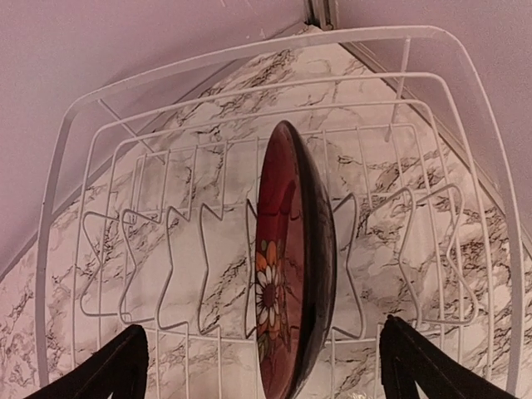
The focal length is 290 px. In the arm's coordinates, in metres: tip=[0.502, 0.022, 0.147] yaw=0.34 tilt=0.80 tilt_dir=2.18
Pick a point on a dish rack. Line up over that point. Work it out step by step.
Dish rack: pixel (403, 199)
Going straight down, the gripper lands at: (305, 310)
Gap right in the image ≈ 0.091 m
Gap up in the image ≈ 0.087 m
Image right, in the arm's axes = (cos(yaw), sin(yaw)) = (cos(0.34), sin(0.34)) = (0.943, 0.333)
Image up, in the arm's axes = (-sin(yaw), cos(yaw)) = (-0.333, 0.943)
Move = gap right * image right + gap up * image up = 0.091 * (0.943, 0.333) + 0.087 * (-0.333, 0.943) = (0.057, 0.112) m
Goal = tip + move = (0.502, 0.022) + (0.057, 0.112) = (0.559, 0.134) m
Distance to move = sqrt(0.057^2 + 0.112^2) = 0.126 m
Lined up before the move (within 0.02 m)? 0.126 >= 0.02, so no
